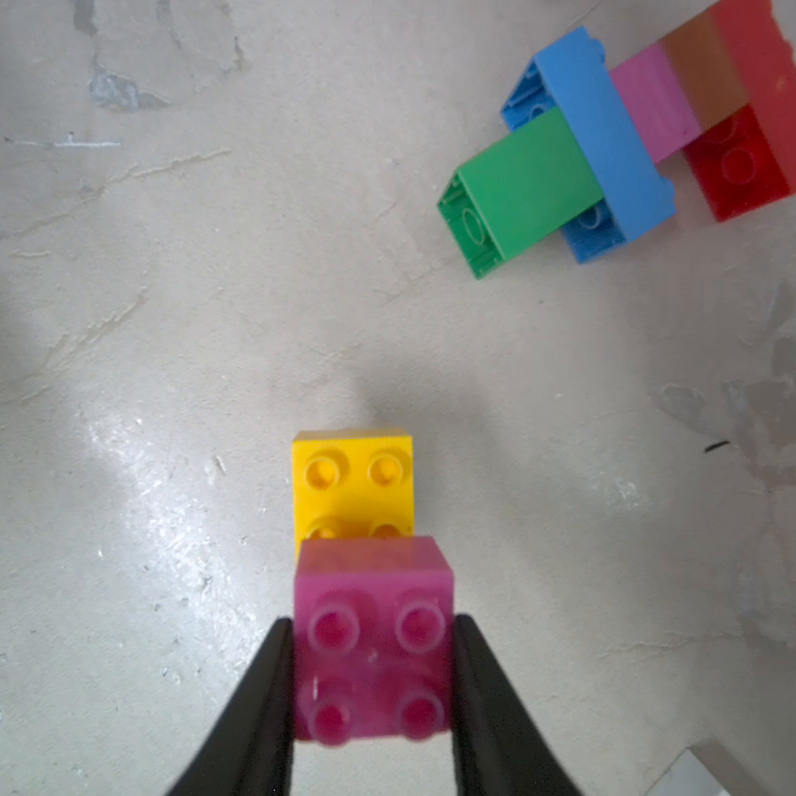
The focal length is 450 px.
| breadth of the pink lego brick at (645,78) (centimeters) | 1.9 |
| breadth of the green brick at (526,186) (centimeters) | 3.2 |
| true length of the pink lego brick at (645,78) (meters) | 0.032 |
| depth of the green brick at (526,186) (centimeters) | 14.4 |
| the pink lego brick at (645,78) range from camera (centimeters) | 14.6 |
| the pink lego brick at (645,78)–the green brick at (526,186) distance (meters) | 0.052 |
